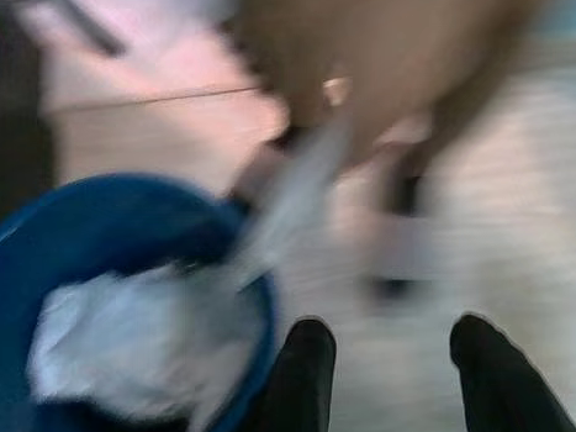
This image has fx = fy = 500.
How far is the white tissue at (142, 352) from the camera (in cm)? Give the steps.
True size ≈ 16.3 cm
Endpoints: (125, 419), (165, 267)
Apparent size = √((165 − 125)² + (419 − 267)²) = 157 px
Distance from the camera = focal length × true size ÷ apparent size = 500 × 16.3 ÷ 157 = 51.9 cm
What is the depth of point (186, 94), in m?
0.768
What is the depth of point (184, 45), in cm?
78.9
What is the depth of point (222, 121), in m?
0.757
